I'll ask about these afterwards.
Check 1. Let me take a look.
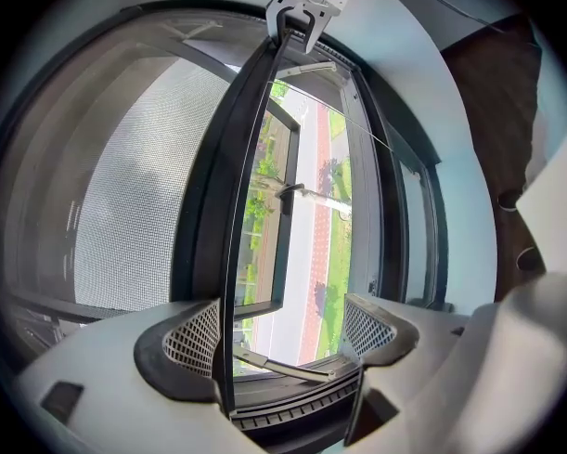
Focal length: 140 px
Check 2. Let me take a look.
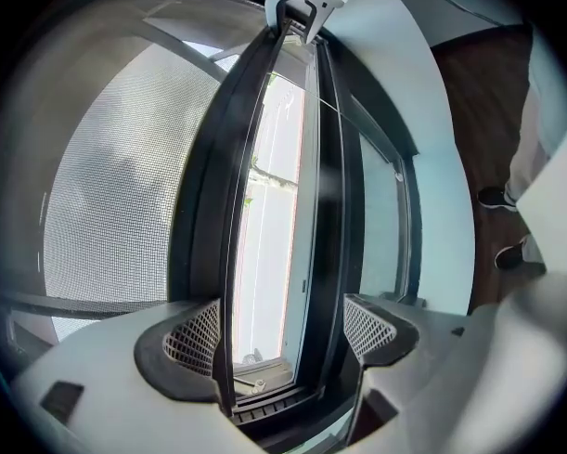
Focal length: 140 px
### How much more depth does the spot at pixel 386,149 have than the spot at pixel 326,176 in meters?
0.509

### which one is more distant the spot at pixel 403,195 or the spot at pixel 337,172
spot at pixel 403,195

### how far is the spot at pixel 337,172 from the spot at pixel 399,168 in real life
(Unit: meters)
0.969

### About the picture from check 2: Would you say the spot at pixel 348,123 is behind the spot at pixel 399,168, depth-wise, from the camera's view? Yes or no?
No.

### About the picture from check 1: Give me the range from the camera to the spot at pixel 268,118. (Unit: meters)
0.519

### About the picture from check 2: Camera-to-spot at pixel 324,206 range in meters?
0.158

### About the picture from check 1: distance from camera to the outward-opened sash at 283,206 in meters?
0.517

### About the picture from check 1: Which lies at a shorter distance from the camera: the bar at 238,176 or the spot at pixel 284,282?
bar at 238,176

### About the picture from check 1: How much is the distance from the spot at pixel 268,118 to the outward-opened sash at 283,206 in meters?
0.400

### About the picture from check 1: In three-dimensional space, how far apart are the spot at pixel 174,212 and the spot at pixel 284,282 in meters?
0.425

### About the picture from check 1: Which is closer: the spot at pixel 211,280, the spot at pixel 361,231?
spot at pixel 211,280

